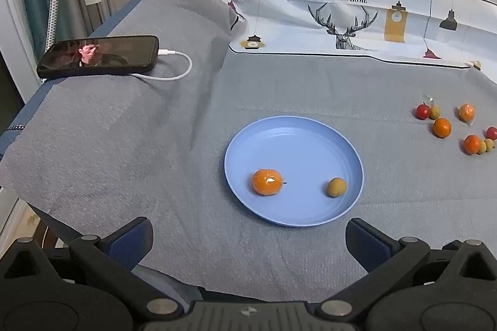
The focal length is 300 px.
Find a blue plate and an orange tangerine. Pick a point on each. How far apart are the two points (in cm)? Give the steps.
Blue plate: at (296, 137), depth ≈ 46.8 cm
Orange tangerine: at (267, 182), depth ≈ 38.3 cm
Offset in the image plane ≈ 7.9 cm
Depth offset = 46.8 − 38.3 = 8.5 cm
Total distance = √(offset in the image plane² + depth offset²) = √(7.9² + 8.5²) = 11.6 cm
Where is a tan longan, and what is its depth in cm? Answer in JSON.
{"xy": [336, 187], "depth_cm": 39.1}
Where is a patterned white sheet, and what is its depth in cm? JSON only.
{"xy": [399, 18], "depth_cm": 67.7}
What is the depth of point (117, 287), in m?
0.07
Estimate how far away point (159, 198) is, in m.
0.30
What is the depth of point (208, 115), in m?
0.49
